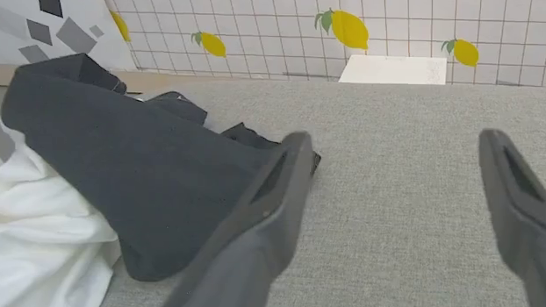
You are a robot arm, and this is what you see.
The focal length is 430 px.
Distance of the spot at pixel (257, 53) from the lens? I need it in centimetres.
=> 104.4
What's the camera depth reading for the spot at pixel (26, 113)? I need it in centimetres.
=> 29.1
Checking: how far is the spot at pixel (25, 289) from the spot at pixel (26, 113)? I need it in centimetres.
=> 10.3
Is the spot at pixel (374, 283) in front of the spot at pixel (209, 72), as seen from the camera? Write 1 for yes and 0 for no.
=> 1
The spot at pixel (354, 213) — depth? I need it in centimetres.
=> 28.8
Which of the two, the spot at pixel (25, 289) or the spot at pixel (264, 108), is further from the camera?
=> spot at pixel (264, 108)
